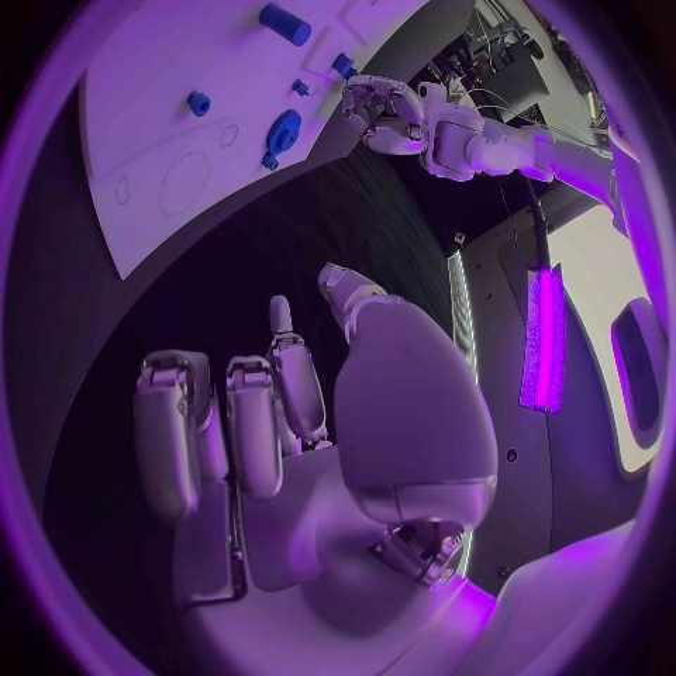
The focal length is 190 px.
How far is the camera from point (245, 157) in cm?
19.1

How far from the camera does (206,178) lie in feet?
0.52

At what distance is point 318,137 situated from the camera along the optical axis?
0.33m

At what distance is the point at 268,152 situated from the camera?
221 mm

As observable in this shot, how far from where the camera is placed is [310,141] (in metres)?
0.31

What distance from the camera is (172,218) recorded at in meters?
0.15
